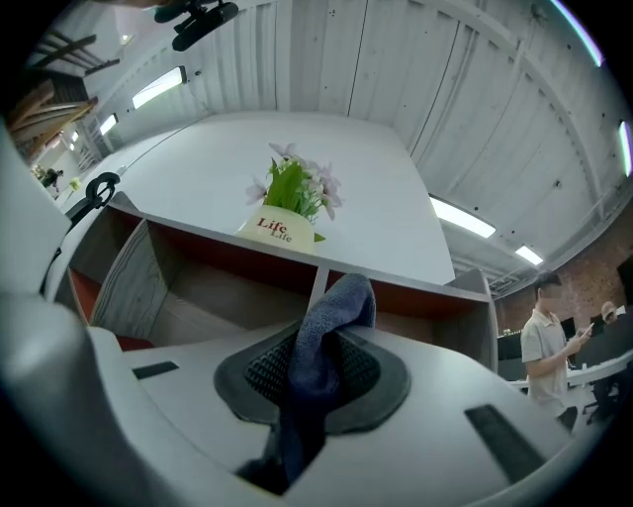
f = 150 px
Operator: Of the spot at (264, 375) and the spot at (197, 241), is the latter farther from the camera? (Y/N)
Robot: Y.
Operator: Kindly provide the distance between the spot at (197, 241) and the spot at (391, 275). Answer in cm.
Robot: 24.9
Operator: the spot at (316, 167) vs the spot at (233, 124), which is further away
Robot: spot at (233, 124)
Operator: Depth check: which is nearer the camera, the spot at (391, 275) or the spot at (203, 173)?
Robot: spot at (391, 275)
